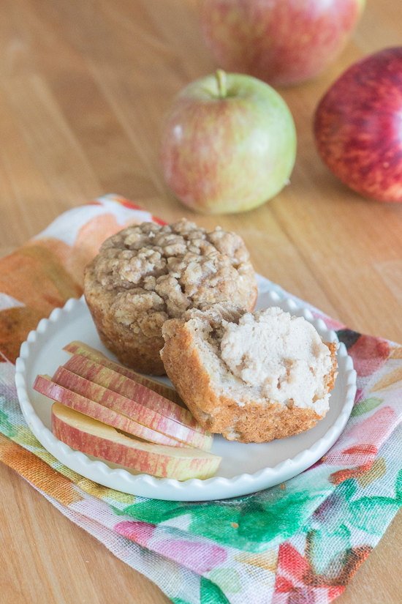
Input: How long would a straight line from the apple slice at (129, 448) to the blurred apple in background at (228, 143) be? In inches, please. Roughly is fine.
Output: Going straight from the apple slice at (129, 448) to the blurred apple in background at (228, 143) covers 9 in.
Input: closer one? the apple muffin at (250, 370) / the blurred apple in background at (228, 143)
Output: In this photo, of the apple muffin at (250, 370) and the blurred apple in background at (228, 143), the one closer to the camera is the apple muffin.
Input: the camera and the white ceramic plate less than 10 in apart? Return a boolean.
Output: False
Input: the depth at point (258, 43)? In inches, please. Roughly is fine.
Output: Point (258, 43) appears at a camera distance of 26 in.
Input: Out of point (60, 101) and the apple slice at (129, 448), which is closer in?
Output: The nearer to the camera, of point (60, 101) and the apple slice at (129, 448), is the apple slice at (129, 448).
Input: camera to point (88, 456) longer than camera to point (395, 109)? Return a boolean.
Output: False
